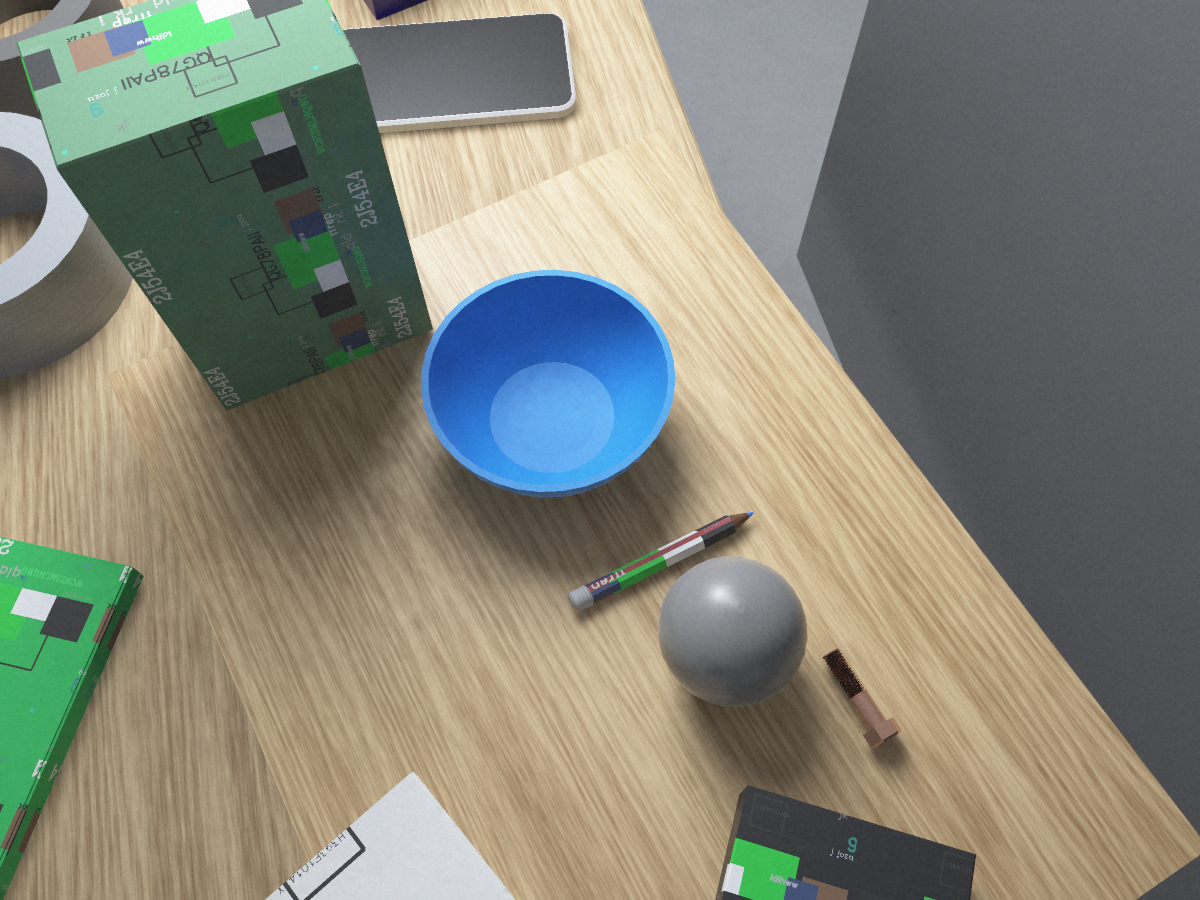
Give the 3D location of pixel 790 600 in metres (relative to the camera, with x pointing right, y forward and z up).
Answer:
(0.070, 0.383, -0.055)

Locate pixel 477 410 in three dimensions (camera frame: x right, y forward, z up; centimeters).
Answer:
(-5.4, 46.1, 1.8)

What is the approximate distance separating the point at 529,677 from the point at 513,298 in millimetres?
164

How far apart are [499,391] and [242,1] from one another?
0.188 meters

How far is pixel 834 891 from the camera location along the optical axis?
359mm

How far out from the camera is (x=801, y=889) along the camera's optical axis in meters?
0.359

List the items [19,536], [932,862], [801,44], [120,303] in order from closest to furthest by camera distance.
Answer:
[932,862], [19,536], [120,303], [801,44]

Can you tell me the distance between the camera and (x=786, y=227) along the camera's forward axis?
4.918ft

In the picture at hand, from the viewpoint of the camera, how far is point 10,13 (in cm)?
57.4

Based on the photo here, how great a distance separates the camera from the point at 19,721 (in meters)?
0.400

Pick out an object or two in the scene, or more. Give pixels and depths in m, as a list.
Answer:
- phone (466, 71): 0.549 m
- bolt (862, 701): 0.405 m

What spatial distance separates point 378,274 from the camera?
17.20 inches

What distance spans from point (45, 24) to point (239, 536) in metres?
0.279

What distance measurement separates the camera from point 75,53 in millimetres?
344

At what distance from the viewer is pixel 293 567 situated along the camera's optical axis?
1.441ft

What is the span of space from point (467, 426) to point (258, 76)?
0.168m

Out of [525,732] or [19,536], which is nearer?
[525,732]

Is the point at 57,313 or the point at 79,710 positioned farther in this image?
the point at 57,313
